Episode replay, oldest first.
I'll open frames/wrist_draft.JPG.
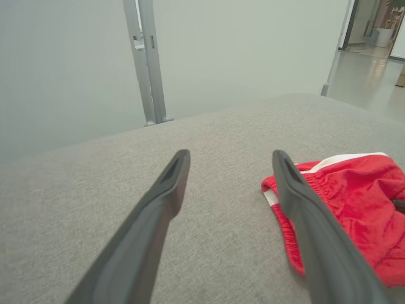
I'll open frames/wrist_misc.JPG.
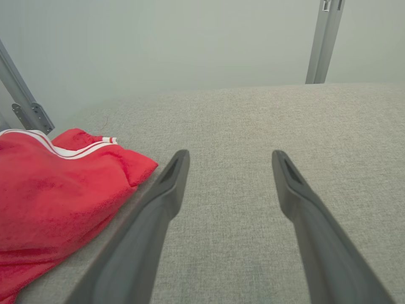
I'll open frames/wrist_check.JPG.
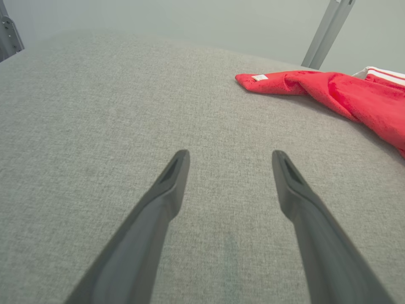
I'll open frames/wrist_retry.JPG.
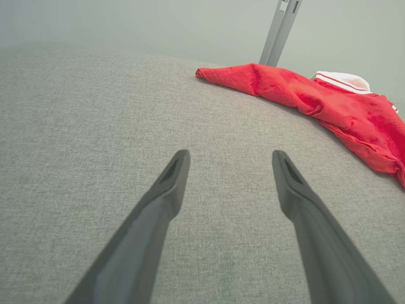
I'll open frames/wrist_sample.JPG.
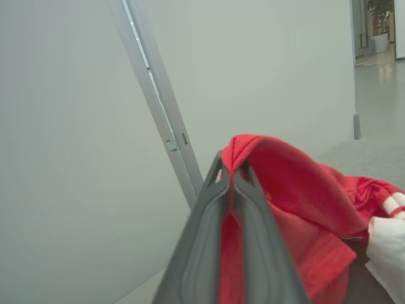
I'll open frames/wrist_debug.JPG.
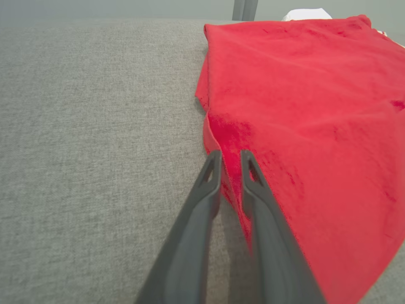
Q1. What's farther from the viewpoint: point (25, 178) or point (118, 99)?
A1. Point (118, 99)

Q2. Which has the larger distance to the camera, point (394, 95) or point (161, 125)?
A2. Point (394, 95)

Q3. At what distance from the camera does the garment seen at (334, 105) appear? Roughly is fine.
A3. About 6 inches

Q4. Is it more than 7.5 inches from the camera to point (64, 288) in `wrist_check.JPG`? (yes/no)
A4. No

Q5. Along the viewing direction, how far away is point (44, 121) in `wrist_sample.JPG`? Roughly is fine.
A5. About 18 inches

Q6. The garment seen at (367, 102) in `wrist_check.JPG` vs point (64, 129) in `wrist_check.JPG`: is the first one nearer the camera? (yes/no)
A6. No

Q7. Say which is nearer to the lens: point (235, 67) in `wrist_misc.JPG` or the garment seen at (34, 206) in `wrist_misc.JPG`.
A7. The garment seen at (34, 206) in `wrist_misc.JPG`

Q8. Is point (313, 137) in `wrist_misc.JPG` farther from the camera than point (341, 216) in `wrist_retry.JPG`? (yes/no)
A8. Yes

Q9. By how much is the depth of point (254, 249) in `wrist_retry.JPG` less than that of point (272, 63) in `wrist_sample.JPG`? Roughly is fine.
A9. 22 inches

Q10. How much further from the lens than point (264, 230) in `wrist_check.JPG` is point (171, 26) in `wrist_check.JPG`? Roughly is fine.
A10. About 19 inches

